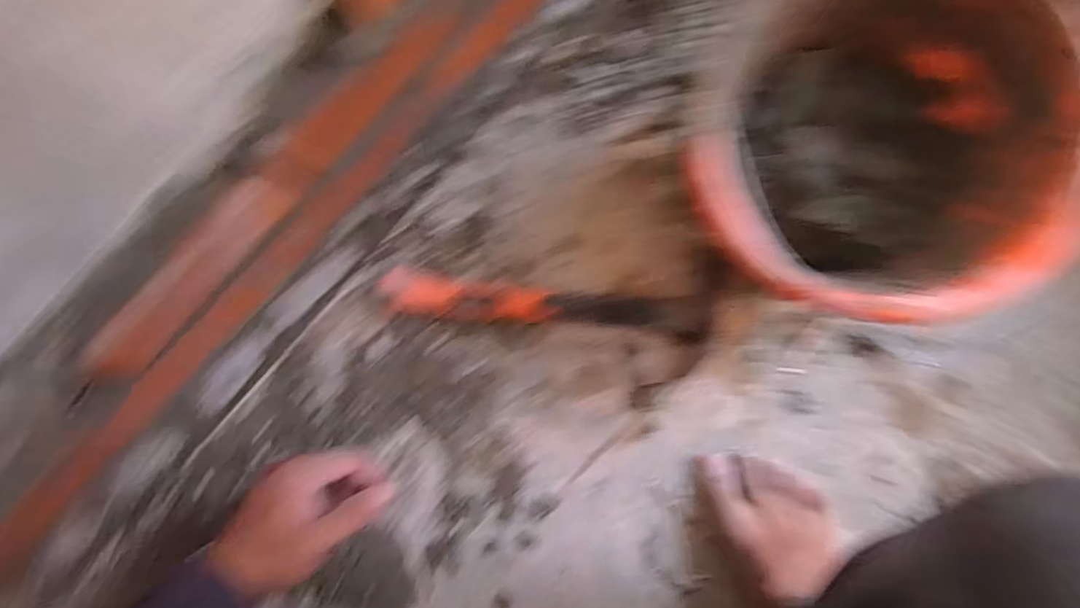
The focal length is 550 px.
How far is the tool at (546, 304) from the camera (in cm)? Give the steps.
Edges: (377, 288), (700, 321)
Actual size across the line of sight ≈ 30.4 cm
Apparent size = √((700 - 377)² + (321 - 288)²) = 325 px
Distance from the camera = focal length · actual size / apparent size = 550 · 30.4 / 325 = 51.4 cm
